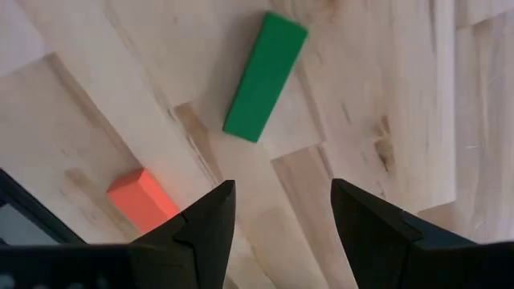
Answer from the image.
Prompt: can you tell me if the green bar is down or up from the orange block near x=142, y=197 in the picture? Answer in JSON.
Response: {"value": "up"}

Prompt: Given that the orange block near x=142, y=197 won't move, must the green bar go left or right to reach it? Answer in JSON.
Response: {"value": "left"}

